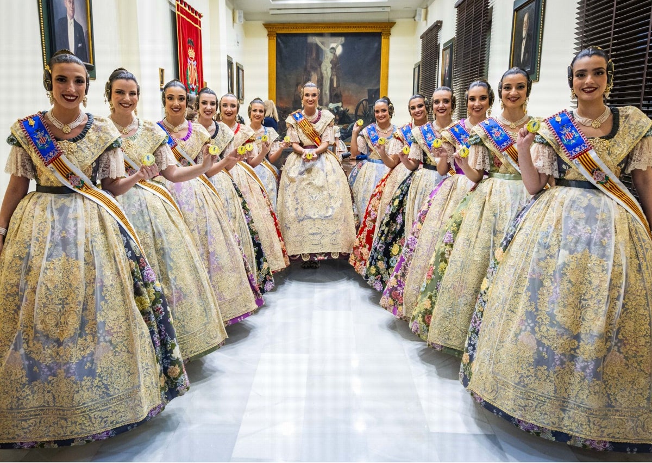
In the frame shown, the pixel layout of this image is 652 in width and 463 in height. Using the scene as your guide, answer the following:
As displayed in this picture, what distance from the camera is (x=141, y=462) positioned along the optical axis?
82.7 inches

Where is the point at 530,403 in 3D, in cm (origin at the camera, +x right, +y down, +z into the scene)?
(87, 73, 210)

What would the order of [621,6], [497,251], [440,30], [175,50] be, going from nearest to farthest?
[497,251], [621,6], [175,50], [440,30]

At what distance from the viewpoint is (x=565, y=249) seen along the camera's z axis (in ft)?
6.87

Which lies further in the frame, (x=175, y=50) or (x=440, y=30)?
(x=440, y=30)

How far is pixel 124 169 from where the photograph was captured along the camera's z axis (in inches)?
90.6

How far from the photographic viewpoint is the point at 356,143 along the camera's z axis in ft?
18.7

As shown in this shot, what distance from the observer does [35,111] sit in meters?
3.30

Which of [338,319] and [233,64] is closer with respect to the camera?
[338,319]

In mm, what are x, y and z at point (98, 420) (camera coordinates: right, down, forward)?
(-928, 768, 1997)

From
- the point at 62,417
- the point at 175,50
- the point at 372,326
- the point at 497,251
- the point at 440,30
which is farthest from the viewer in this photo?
the point at 440,30

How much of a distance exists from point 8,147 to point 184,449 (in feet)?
7.46

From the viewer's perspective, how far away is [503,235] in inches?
106

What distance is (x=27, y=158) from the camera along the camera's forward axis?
6.75 feet

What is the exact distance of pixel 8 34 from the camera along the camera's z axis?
302 centimetres

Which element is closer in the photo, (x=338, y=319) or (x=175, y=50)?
(x=338, y=319)

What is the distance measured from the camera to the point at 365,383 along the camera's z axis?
111 inches

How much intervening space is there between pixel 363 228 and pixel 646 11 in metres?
2.66

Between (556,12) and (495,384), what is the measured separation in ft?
10.7

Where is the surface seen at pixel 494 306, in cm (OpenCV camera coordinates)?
(79, 35, 230)

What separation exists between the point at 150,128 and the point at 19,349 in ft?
4.11

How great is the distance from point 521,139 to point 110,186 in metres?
1.95

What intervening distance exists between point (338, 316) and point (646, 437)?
2176mm
